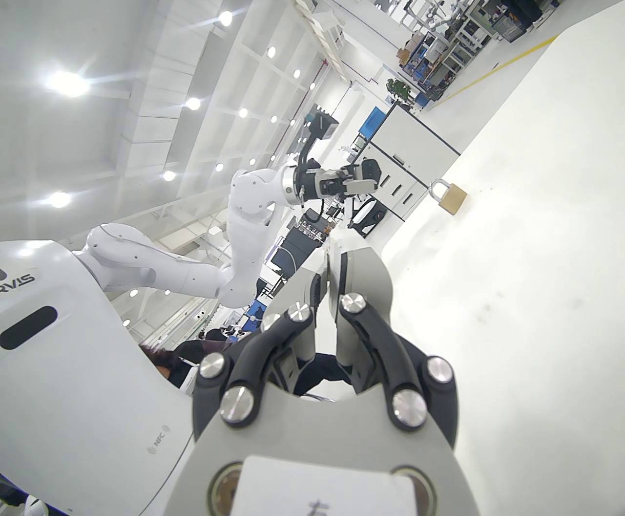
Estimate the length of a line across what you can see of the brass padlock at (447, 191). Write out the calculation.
Physical span ≈ 4.4 cm
Opposite edges: (439, 204), (453, 183)
Apparent span = √((453 - 439)² + (204 - 183)²) = 25 px
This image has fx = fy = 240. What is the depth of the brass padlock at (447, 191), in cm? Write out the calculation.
Distance = focal length × physical span / apparent span = 240 × 4.4 / 25 = 42.2 cm
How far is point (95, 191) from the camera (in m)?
3.047
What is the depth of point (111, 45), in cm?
216.1
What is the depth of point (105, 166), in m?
2.988
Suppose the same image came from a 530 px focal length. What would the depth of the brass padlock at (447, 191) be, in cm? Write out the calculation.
Distance = focal length × physical span / apparent span = 530 × 4.4 / 25 = 93.3 cm
